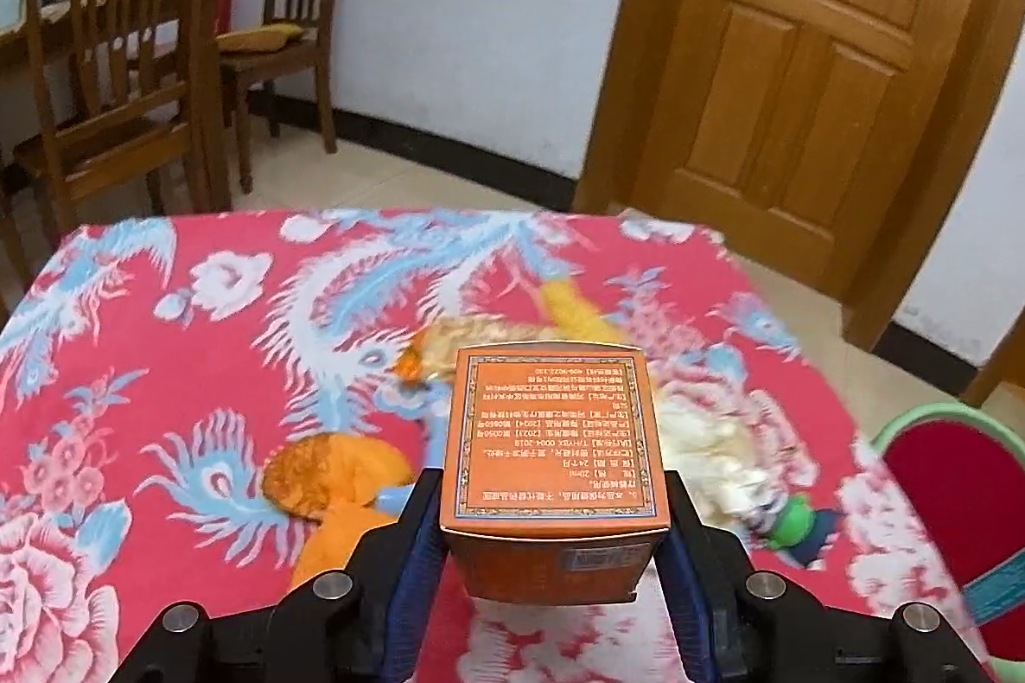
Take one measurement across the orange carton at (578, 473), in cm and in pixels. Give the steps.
Real size ≈ 4.4 cm
Edges: (444, 473), (662, 473)
Size in pixels = 662 − 444 = 218 px
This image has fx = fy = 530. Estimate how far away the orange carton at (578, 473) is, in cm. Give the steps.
Distance = focal length × real size ÷ size in pixels = 530 × 4.4 ÷ 218 = 10.7 cm
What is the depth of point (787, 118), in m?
1.323
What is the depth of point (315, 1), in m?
1.375
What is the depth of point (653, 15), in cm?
119.2
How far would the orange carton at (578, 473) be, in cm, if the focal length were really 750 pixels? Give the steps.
Distance = focal length × real size ÷ size in pixels = 750 × 4.4 ÷ 218 = 15.1 cm
